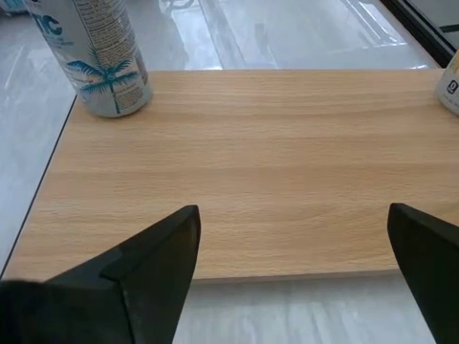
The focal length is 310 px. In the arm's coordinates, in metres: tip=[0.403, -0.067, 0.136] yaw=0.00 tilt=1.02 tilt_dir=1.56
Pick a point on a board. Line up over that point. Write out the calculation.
Board: pixel (275, 152)
Spot straight below the gripper: (276, 319)
Offset right in the image ≈ -0.001 m
Offset up in the image ≈ 0.113 m
Image right, in the arm's axes = (cos(yaw), sin(yaw)) = (cos(0.00), sin(0.00)) = (1.000, 0.000)
Image up, in the arm's axes = (-sin(yaw), cos(yaw)) = (0.000, 1.000)
Move = offset right × image right + offset up × image up = -0.001 × (1.000, 0.000) + 0.113 × (0.000, 1.000) = (-0.001, 0.113) m
Goal = tip + move = (0.403, -0.067) + (-0.001, 0.113) = (0.402, 0.046) m
Length of the move = √((-0.001)² + 0.113²) = 0.113 m
Lined up to begin with (within 0.02 m)? 0.113 ≥ 0.02, so no
